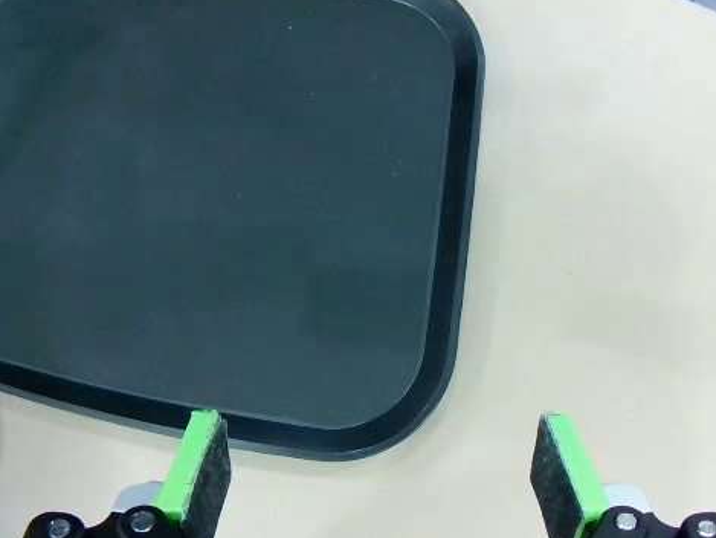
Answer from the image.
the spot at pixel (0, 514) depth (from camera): 25.4 cm.
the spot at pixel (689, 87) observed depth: 29.9 cm.
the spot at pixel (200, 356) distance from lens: 26.7 cm.
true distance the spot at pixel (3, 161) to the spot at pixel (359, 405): 24.8 cm.
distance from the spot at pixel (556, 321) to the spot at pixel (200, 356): 18.6 cm.
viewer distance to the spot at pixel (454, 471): 27.0 cm.
